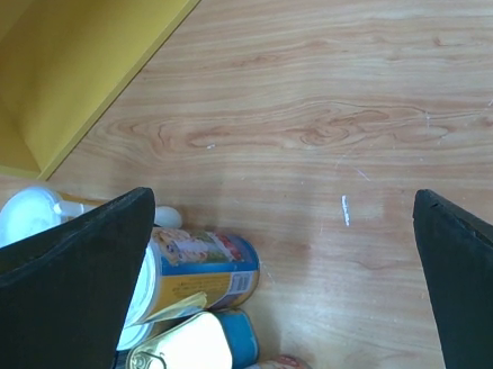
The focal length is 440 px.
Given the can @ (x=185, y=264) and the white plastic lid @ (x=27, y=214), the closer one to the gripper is the can.
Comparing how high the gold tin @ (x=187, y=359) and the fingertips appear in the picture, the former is lower.
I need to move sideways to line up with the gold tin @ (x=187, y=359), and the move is 3 inches to the left.
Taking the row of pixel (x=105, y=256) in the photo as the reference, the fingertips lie above it.
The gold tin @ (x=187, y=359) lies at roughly 14 inches from the camera.
